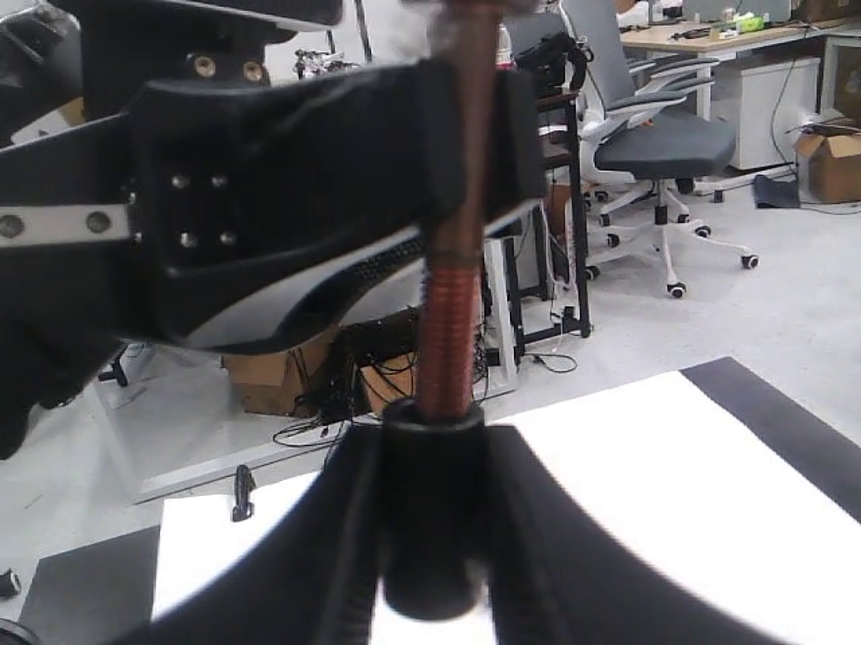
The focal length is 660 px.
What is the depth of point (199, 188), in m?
0.129
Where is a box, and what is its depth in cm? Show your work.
Position in the image: (832, 157)
Endpoints: (828, 136), (828, 202)
Size in the image = 202 - 136 = 66 px
Physical size ≈ 29.4 cm
Depth = focal length × physical size / size in the image = 660 × 29.4 / 66 = 294.0 cm
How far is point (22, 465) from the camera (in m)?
2.187
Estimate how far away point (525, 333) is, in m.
2.357
